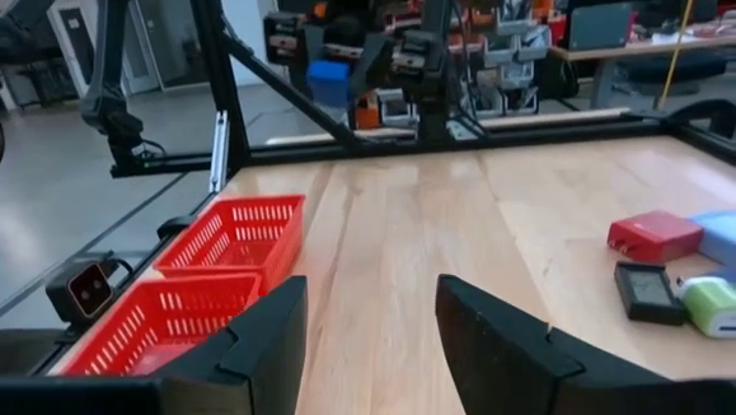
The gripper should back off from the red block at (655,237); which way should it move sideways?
Left.
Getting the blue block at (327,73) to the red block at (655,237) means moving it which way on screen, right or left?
Right.
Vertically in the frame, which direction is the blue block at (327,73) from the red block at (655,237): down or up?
Up.
